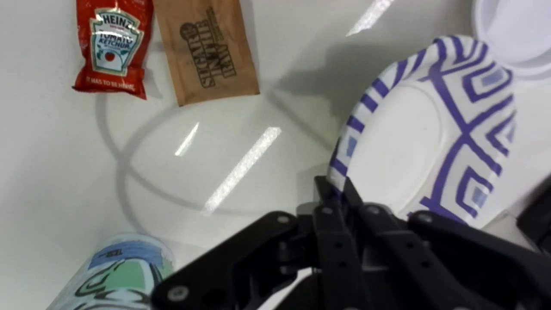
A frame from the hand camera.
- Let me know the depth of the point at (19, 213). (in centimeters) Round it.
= 22
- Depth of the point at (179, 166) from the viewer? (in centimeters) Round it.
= 22
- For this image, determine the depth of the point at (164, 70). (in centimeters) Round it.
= 19
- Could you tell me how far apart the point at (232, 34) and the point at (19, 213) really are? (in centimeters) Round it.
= 19
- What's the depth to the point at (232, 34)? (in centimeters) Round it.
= 17
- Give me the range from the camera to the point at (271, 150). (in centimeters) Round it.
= 22
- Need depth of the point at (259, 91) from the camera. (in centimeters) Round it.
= 20
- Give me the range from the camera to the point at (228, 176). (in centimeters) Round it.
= 23
